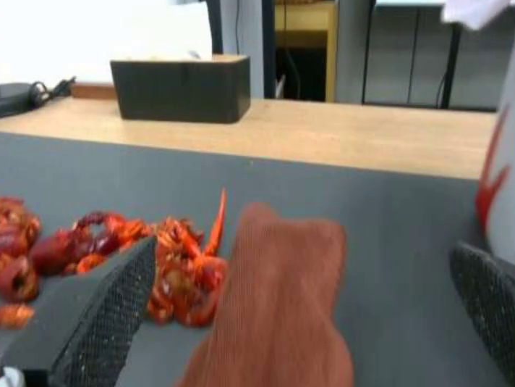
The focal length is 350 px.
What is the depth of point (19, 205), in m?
0.353
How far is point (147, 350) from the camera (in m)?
0.235
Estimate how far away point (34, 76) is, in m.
0.887
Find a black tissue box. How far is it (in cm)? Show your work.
Location: (155, 90)
Endpoints: (115, 89), (249, 89)
Apparent size = 249 − 115 = 134 px
Real size ≈ 23.9 cm
Depth = focal length × real size / apparent size = 350 × 23.9 / 134 = 62.4 cm
